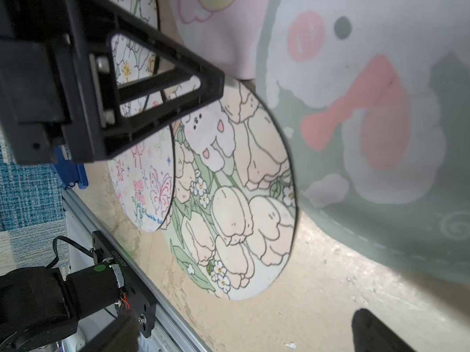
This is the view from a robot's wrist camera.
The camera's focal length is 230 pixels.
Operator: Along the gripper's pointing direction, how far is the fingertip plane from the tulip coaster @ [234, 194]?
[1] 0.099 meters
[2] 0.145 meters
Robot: [1]
